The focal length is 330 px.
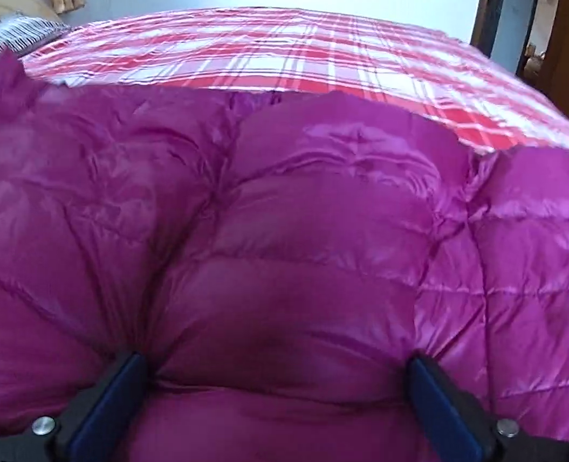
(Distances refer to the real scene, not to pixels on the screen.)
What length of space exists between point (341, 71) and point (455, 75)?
0.877ft

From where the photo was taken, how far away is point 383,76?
433mm

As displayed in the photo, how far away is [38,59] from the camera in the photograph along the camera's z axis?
0.656 meters

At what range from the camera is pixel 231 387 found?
96mm

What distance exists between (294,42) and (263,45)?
0.064m

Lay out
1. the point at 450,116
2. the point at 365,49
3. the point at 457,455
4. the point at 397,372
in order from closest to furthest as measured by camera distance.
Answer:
the point at 457,455
the point at 397,372
the point at 450,116
the point at 365,49

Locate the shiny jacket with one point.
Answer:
(285, 223)

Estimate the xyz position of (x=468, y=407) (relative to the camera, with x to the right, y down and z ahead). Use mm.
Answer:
(50, 46, 69)

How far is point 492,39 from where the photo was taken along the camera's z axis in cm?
242.7

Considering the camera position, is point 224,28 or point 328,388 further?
point 224,28

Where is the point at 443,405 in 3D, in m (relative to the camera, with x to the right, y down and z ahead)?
(0.045, 0.047, 0.075)

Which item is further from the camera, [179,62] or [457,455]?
[179,62]

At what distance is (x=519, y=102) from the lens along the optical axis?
0.479 metres

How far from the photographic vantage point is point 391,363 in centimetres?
10.3

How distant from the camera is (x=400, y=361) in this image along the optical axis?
10.4 centimetres

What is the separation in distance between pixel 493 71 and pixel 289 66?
0.595 m

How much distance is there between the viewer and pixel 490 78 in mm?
577

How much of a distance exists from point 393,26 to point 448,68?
532 mm
